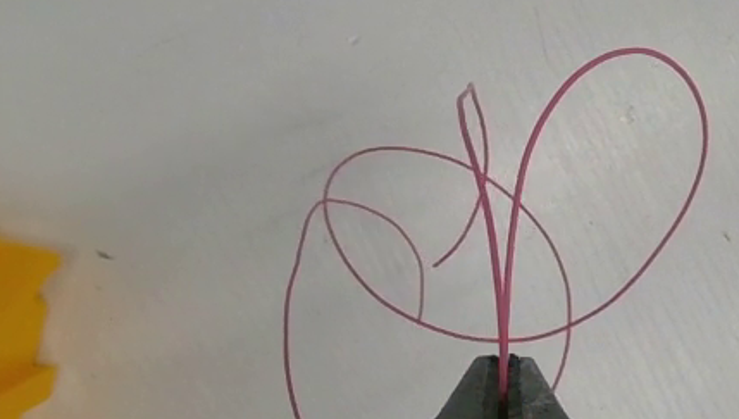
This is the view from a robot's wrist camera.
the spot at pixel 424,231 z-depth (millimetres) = 321
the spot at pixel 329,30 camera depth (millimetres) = 321
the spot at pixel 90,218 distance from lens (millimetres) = 328
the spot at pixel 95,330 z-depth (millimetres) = 330
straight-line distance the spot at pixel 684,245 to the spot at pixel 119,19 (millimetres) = 251
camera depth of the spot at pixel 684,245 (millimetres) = 314
